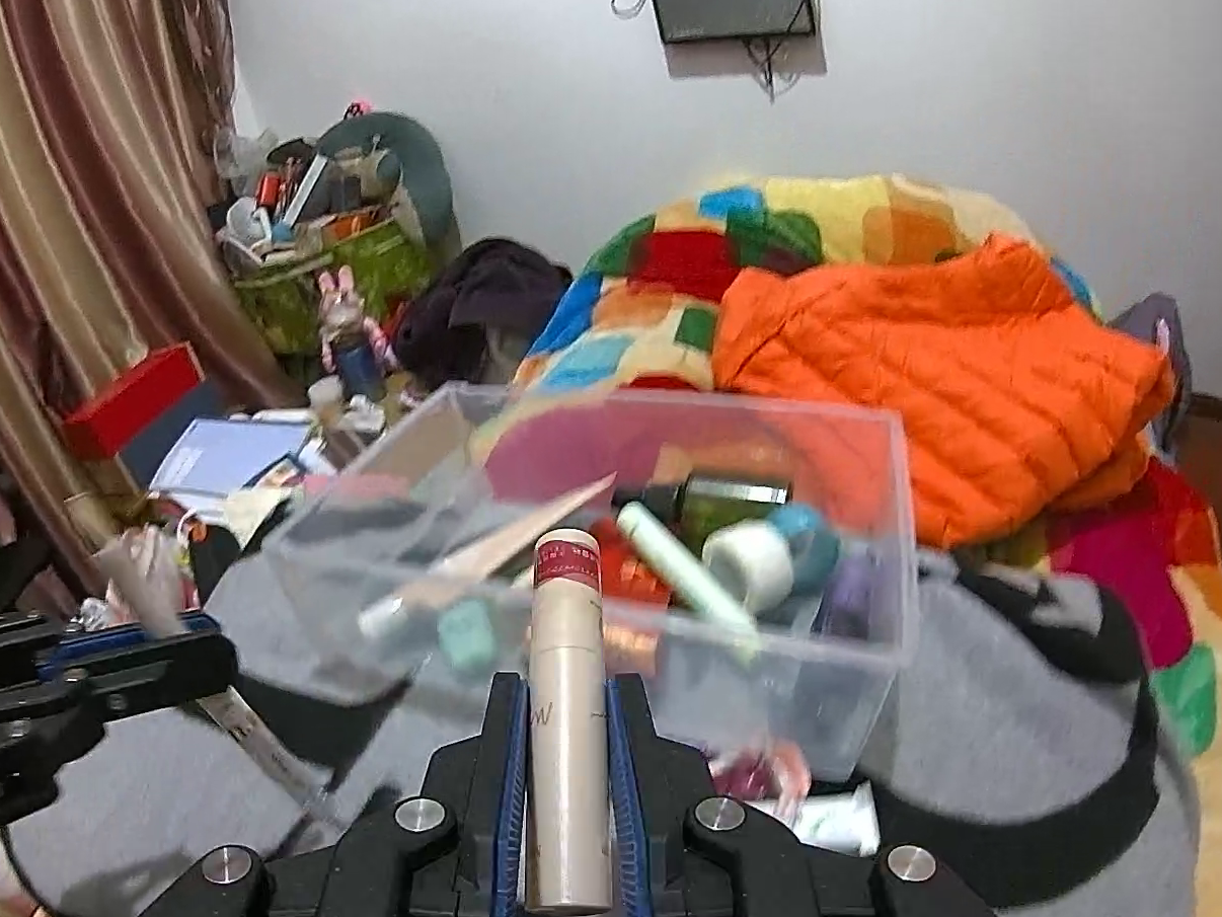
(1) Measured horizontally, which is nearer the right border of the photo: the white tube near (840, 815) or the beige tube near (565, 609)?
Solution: the white tube
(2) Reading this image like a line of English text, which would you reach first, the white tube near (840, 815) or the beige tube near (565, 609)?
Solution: the beige tube
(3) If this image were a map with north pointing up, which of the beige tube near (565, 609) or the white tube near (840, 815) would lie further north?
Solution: the beige tube
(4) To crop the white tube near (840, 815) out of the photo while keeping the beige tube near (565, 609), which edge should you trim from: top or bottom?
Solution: bottom
